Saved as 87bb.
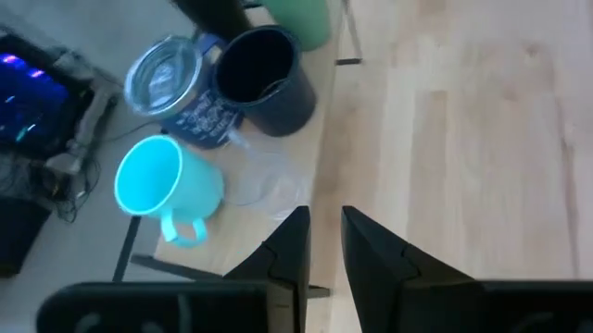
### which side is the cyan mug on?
left

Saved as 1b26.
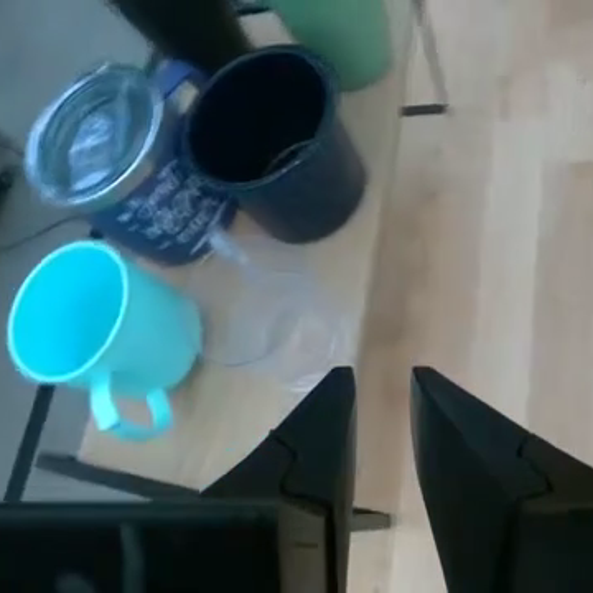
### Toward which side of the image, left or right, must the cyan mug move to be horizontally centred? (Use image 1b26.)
right

